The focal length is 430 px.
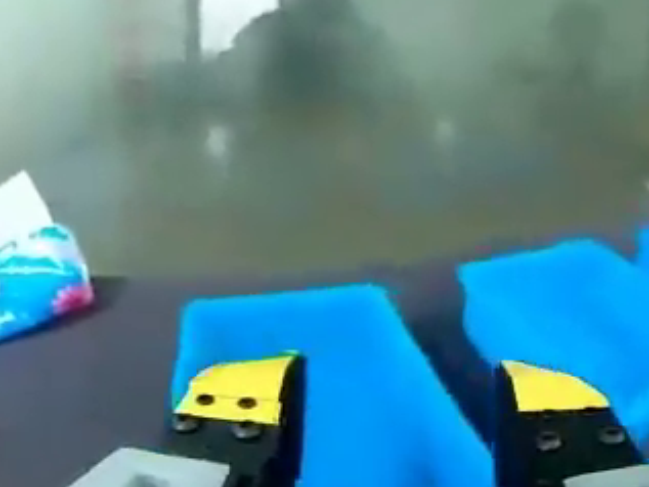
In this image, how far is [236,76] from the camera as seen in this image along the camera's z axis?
13.37 inches

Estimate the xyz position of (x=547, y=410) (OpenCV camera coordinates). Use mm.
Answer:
(44, 37, 78)

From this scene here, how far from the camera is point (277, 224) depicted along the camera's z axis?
40.0 centimetres

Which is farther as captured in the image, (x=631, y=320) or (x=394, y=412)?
(x=631, y=320)

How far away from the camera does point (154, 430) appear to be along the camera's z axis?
223 mm

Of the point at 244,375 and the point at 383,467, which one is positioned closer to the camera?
the point at 244,375

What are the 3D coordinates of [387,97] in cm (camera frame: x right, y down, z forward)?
(5.4, -12.8, 36.4)

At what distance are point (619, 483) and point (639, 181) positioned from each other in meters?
0.540

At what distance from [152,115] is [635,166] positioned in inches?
21.38

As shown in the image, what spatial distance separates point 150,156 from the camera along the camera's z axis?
358 millimetres

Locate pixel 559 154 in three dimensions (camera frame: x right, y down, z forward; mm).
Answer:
(252, -92, 413)

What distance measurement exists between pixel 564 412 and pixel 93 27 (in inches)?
15.73

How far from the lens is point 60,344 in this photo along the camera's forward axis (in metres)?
0.287

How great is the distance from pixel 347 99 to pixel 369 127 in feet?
0.109

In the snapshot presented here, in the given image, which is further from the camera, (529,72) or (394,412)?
(529,72)

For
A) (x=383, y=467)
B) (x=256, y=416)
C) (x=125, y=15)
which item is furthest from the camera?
(x=125, y=15)

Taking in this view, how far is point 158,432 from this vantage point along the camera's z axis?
22.2cm

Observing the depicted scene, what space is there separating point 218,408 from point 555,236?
0.439m

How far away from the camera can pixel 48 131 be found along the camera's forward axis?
1.092 ft

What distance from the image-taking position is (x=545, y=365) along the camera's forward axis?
0.629 ft

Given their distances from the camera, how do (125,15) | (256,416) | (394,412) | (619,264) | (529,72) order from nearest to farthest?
(256,416), (394,412), (619,264), (125,15), (529,72)

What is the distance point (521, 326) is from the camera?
222mm

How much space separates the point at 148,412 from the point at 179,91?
0.815ft
